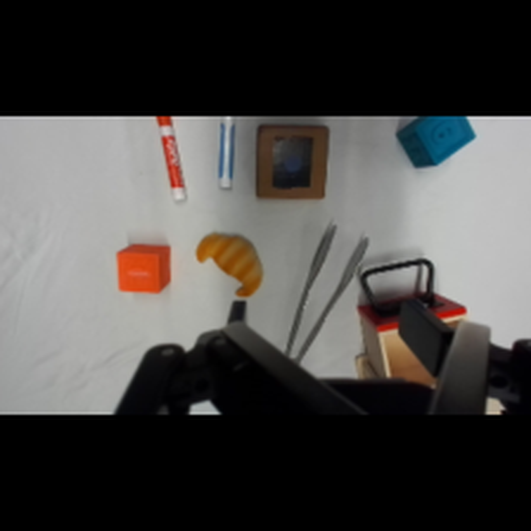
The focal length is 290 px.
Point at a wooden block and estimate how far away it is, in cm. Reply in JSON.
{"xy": [292, 160], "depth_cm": 36.6}
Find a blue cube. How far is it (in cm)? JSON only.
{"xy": [427, 141], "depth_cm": 35.1}
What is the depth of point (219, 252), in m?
0.416
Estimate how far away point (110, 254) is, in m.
0.432
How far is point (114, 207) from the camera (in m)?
0.413
